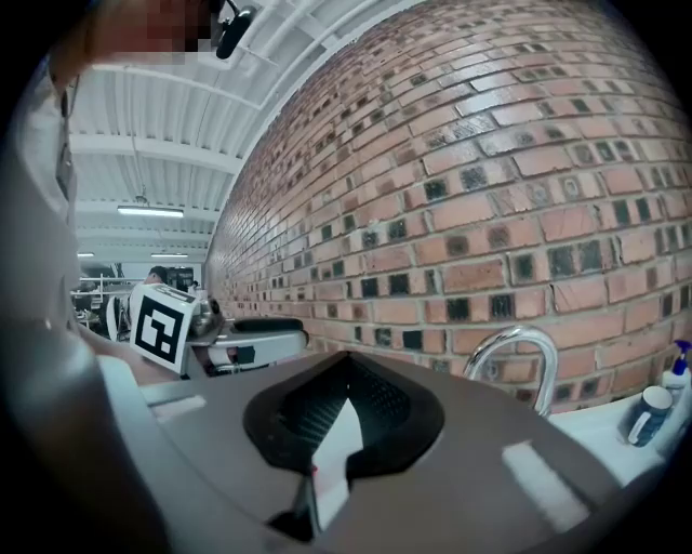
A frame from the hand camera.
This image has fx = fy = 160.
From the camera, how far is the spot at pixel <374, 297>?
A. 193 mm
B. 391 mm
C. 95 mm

B.

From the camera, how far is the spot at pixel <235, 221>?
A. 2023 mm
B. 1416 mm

B.

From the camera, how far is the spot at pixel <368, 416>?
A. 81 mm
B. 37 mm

A.

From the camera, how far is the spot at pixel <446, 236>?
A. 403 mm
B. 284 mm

B.

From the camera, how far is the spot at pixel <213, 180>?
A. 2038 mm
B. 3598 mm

A.

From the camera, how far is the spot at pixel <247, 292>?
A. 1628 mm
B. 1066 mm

B.

